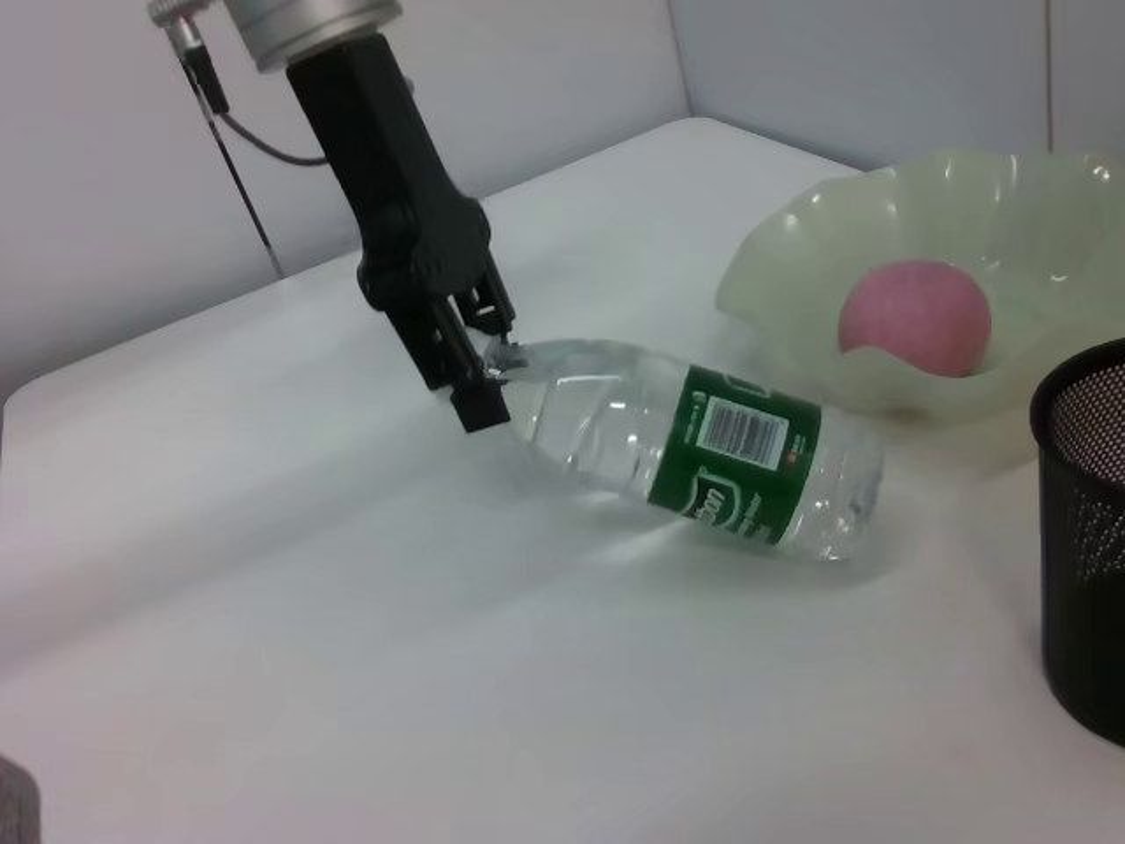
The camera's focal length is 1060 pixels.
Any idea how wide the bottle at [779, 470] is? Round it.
approximately 0.06m
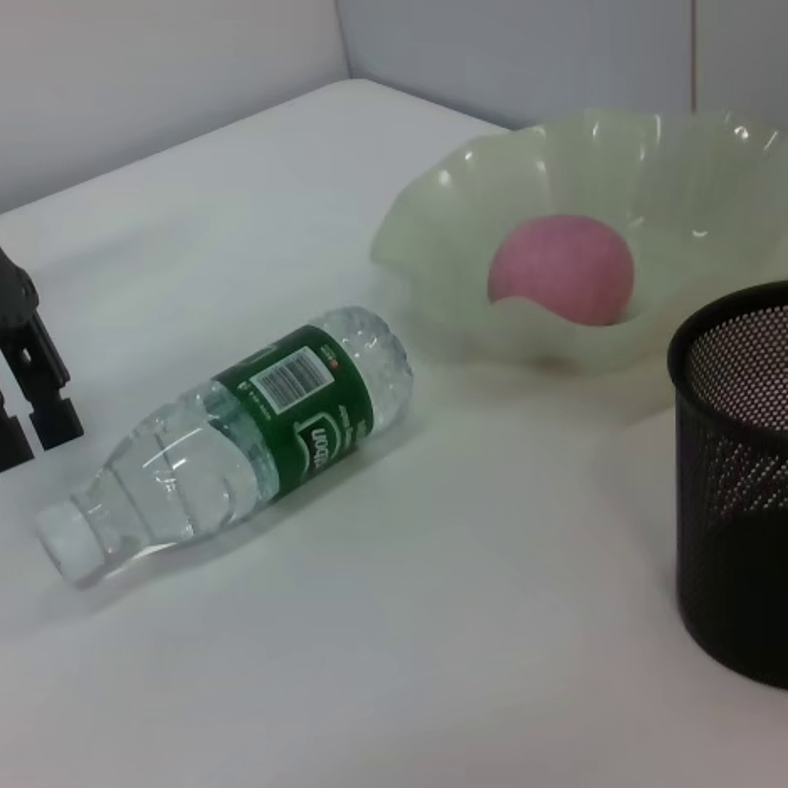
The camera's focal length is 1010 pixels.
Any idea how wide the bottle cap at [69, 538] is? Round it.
approximately 0.02m
